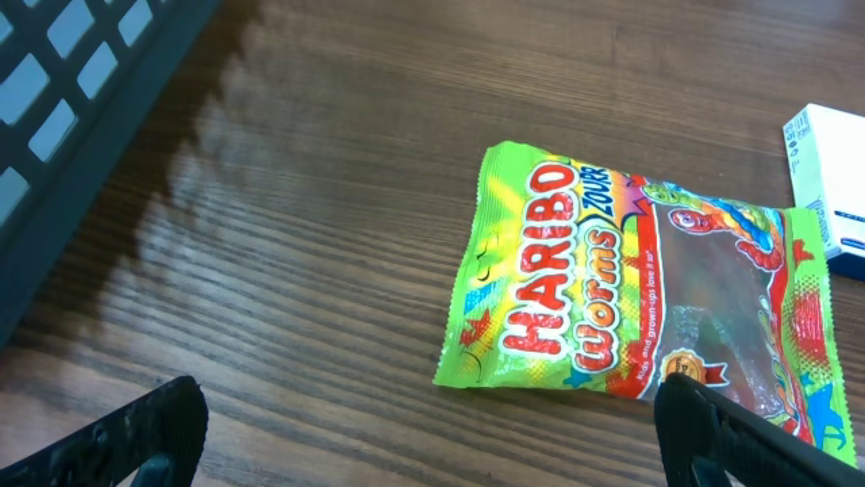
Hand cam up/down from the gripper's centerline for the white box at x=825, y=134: Up.
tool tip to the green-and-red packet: 125 millimetres.
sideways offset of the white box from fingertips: 232 millimetres to the right.
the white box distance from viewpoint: 258 millimetres.
